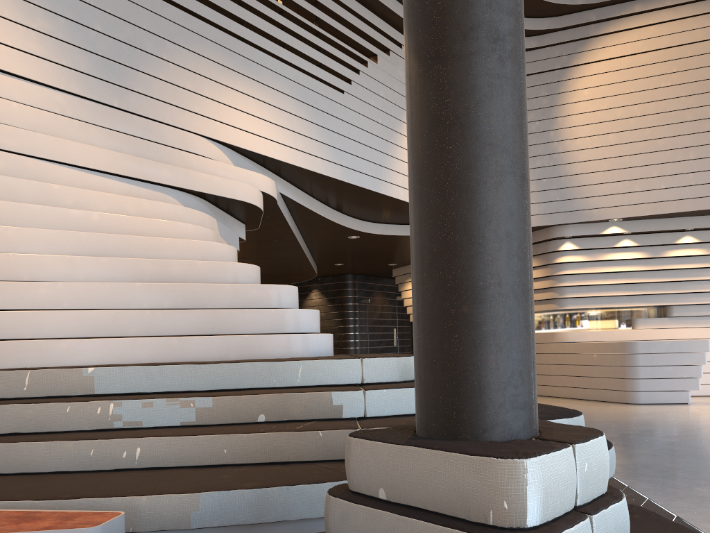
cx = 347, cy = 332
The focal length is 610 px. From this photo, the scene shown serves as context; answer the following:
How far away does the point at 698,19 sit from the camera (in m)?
8.48

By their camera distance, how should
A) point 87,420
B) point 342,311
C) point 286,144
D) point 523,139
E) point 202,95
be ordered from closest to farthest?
point 523,139
point 87,420
point 202,95
point 286,144
point 342,311

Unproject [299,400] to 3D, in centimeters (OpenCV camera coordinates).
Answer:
(-28, 39, 352)

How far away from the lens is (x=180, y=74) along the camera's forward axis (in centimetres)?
525

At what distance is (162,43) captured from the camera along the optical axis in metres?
5.11

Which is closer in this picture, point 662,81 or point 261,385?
point 261,385

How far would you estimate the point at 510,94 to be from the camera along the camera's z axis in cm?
178

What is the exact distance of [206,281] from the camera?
434cm

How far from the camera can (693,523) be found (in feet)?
10.5

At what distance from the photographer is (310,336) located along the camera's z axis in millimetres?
4207

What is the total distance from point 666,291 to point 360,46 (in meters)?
5.92

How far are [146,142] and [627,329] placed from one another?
8.21 metres

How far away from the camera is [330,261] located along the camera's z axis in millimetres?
12746

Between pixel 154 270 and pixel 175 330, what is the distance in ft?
1.60

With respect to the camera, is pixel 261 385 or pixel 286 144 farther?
pixel 286 144

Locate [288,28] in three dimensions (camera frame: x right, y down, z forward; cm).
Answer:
(-62, -319, 642)

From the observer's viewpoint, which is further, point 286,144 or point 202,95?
point 286,144

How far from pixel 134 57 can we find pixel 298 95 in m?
2.03

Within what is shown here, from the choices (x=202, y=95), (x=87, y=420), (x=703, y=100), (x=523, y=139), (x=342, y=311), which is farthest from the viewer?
(x=342, y=311)

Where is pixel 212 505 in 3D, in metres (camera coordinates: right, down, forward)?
(-0.60, 0.76, 2.69)

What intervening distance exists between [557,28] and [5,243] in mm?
8417

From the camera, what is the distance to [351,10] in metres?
7.45

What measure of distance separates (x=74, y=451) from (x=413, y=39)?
2.53 m
